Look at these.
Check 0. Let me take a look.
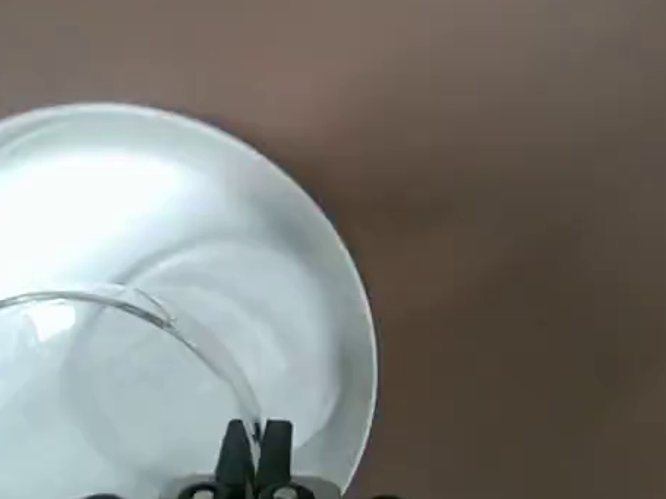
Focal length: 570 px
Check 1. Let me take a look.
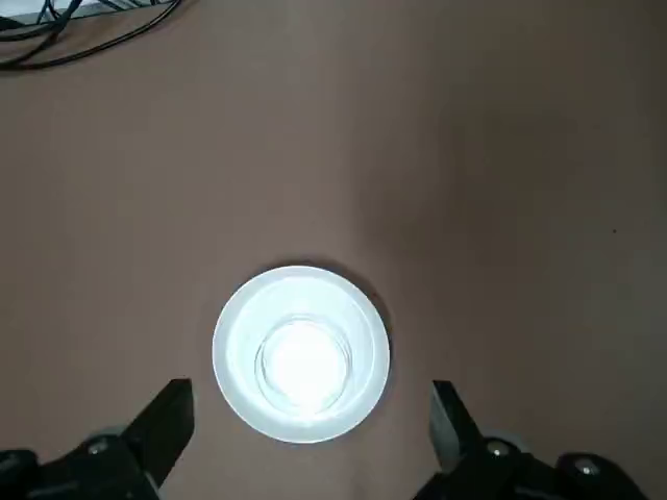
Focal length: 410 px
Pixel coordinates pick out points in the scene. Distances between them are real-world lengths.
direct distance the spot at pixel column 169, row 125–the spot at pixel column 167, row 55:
7.6 centimeters
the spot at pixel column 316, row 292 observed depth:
42.6 centimeters
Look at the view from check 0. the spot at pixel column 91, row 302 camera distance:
16.7 centimeters
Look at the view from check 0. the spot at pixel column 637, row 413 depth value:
23.6 centimeters
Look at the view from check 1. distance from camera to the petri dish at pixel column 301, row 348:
43.1 centimeters
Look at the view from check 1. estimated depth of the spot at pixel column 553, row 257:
40.6 centimeters
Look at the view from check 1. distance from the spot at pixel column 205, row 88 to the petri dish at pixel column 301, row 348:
29.9 centimeters
